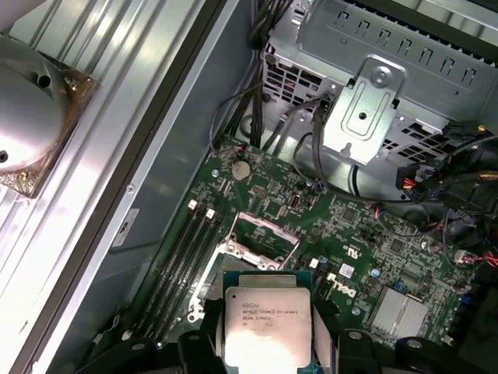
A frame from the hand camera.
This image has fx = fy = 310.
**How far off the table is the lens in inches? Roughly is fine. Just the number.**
13

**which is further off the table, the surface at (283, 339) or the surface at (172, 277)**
surface at (283, 339)

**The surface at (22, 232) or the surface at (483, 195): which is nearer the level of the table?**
surface at (22, 232)

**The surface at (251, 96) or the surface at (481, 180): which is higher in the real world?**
surface at (481, 180)

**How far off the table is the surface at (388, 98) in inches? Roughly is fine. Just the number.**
4

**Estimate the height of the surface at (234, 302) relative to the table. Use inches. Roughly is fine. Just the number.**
7

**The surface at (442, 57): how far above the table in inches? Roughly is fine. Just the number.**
3

